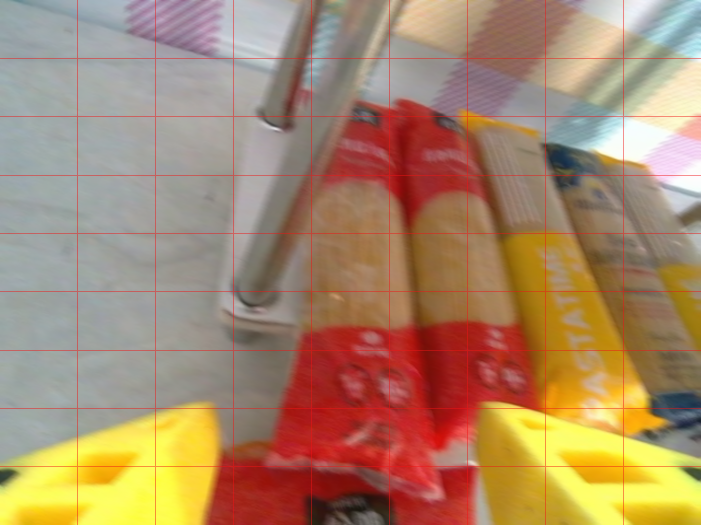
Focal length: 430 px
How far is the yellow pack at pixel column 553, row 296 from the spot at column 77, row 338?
about 32.7cm
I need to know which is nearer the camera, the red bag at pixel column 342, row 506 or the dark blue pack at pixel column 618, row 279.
the red bag
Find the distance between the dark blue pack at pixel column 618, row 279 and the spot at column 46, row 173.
about 46.7cm
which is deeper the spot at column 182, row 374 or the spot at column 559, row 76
the spot at column 559, row 76
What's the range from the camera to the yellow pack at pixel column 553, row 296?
about 30.8cm
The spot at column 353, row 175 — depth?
about 29.8cm
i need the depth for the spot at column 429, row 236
about 30.8cm
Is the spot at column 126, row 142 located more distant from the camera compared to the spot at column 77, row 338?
yes
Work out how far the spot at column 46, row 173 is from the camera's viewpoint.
about 32.7cm
